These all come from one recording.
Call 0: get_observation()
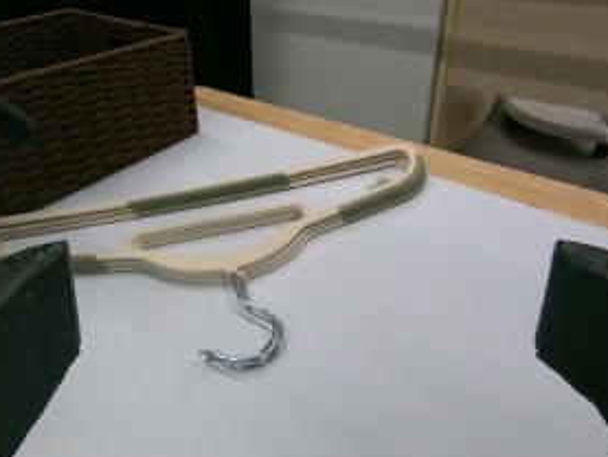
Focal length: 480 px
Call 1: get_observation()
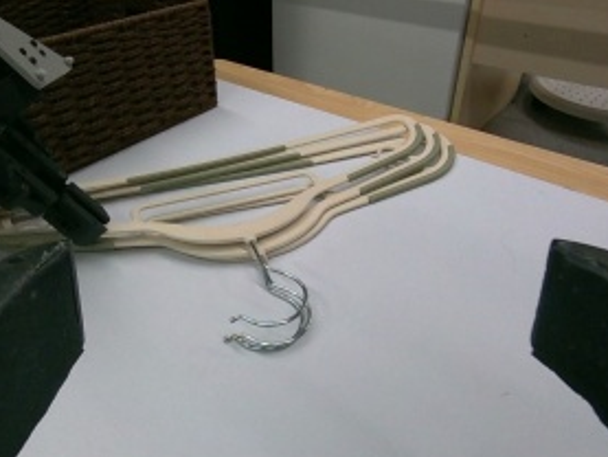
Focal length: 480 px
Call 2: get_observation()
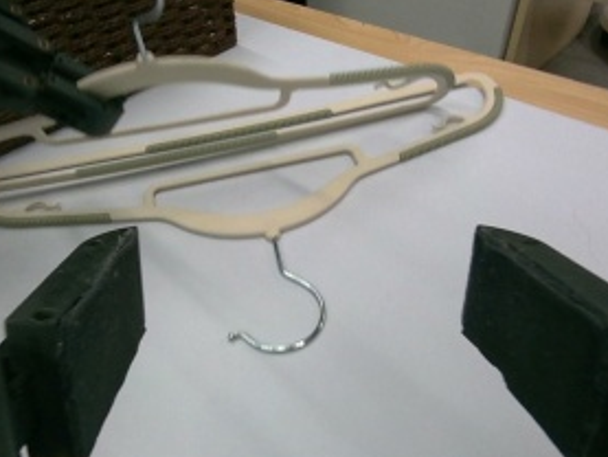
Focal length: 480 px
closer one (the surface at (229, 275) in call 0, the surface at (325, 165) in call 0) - The surface at (229, 275) in call 0
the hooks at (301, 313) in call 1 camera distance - 31 centimetres
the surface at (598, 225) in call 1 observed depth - 38 centimetres
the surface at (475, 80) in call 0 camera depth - 148 centimetres
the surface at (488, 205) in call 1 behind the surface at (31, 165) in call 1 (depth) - 8 centimetres
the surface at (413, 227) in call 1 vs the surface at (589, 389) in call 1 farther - The surface at (413, 227) in call 1
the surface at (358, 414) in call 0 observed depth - 27 centimetres
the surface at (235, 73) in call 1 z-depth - 69 centimetres
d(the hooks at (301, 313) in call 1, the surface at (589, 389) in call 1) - 23 centimetres
